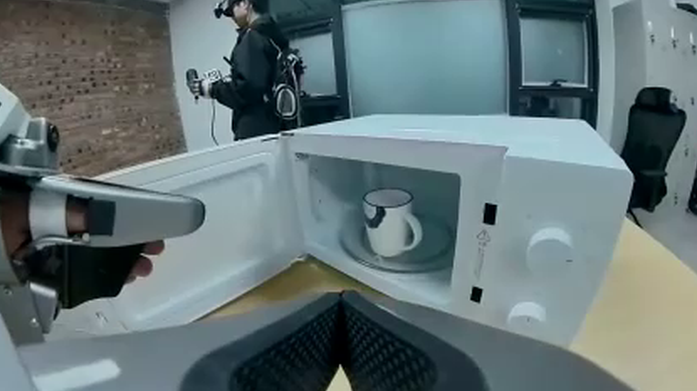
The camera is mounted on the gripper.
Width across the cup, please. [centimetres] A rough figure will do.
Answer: around 8 cm
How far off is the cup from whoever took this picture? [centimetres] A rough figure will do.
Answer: around 36 cm
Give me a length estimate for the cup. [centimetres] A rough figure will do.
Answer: around 11 cm
